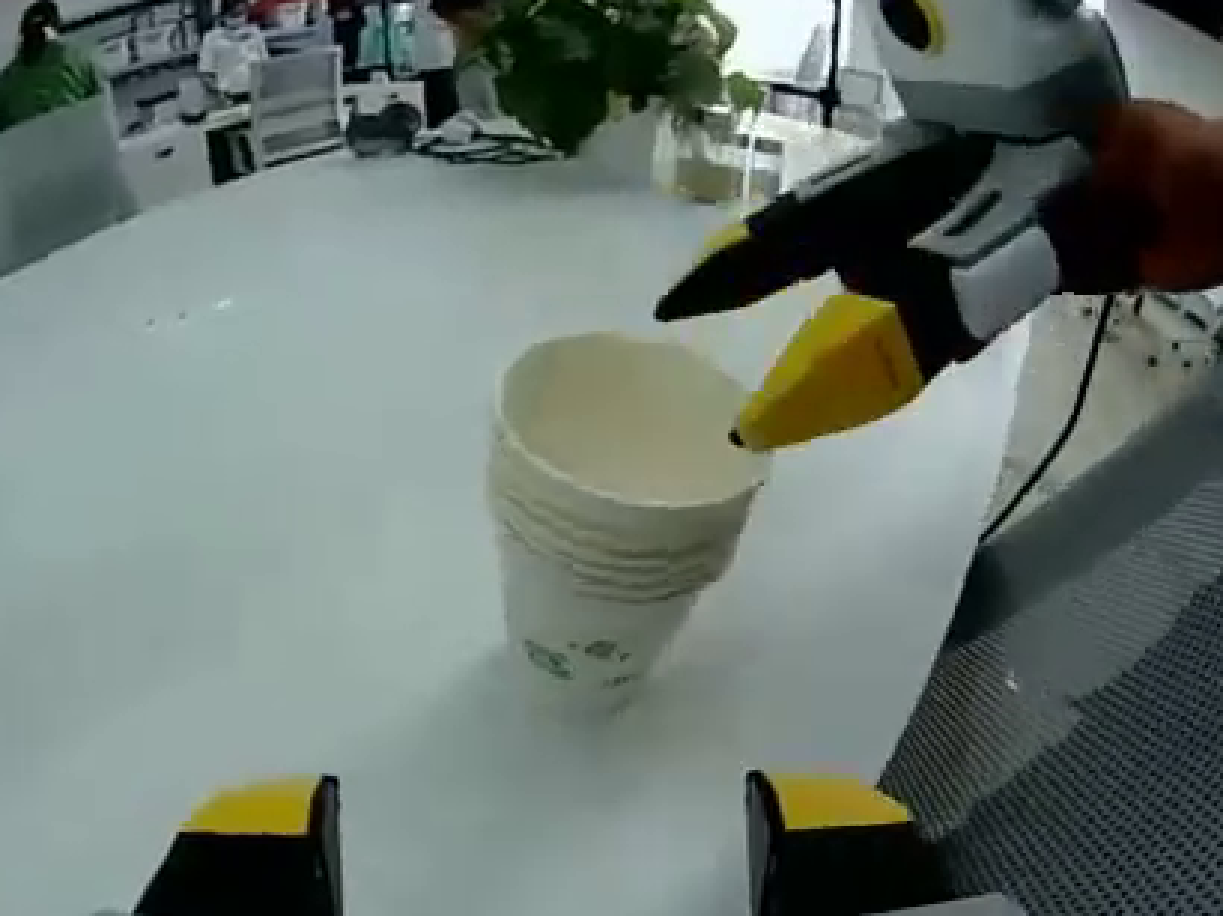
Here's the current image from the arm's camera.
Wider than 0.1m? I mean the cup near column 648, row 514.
Nope.
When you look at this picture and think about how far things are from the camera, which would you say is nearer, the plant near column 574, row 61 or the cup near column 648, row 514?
Should be the cup.
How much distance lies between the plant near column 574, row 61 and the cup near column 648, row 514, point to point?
That's roughly 0.672m.
